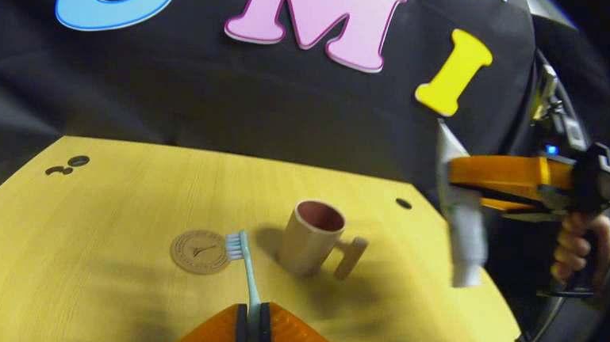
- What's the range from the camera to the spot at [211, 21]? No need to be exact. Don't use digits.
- three hundred eighty-six millimetres
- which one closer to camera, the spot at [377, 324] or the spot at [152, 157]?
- the spot at [377, 324]
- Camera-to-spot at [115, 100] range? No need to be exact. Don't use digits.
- four hundred forty-six millimetres
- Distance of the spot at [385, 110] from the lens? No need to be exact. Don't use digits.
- six hundred twenty-one millimetres
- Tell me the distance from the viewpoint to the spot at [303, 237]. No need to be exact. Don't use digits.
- three hundred nineteen millimetres
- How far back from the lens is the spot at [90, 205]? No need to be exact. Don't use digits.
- three hundred sixteen millimetres
